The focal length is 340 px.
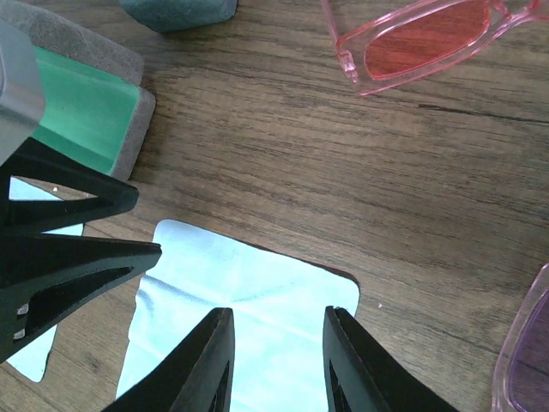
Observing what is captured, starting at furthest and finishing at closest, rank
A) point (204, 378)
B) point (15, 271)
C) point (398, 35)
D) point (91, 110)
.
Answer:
point (91, 110)
point (398, 35)
point (15, 271)
point (204, 378)

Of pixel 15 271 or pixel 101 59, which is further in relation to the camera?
pixel 101 59

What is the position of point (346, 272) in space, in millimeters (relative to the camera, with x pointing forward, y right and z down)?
(175, 38, 35)

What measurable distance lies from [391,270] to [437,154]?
2.40 inches

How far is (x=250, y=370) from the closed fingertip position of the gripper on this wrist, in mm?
114

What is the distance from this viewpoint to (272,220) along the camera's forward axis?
0.627ft

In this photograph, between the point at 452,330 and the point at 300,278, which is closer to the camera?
the point at 452,330

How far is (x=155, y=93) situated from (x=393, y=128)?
0.512 ft

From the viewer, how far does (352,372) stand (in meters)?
0.068

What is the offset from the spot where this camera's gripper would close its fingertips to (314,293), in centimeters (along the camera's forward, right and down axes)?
(8.5, 2.1, 1.2)

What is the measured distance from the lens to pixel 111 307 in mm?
231

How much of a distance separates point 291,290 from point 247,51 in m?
0.144

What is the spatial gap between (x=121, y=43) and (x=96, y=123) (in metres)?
0.060

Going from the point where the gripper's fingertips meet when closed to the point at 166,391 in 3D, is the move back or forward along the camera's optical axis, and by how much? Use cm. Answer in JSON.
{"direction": "back", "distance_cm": 4.1}

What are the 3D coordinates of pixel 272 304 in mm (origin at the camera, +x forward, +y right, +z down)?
(188, 0, 55)

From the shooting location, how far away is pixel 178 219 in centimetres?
21.4

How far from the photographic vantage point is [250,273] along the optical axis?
0.194 meters

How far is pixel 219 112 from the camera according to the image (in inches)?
8.15

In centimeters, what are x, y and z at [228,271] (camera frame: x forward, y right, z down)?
(19.9, -2.6, 3.9)

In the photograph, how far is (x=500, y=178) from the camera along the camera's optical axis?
15.1cm

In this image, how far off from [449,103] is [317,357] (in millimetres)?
145

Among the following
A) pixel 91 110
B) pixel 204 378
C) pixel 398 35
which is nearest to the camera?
pixel 204 378

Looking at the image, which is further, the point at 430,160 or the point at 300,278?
the point at 300,278

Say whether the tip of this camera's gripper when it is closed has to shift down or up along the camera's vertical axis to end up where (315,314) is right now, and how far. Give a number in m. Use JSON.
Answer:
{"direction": "down", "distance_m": 0.024}

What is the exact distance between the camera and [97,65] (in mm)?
175

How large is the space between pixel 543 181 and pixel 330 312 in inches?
4.90

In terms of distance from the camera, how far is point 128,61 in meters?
0.192
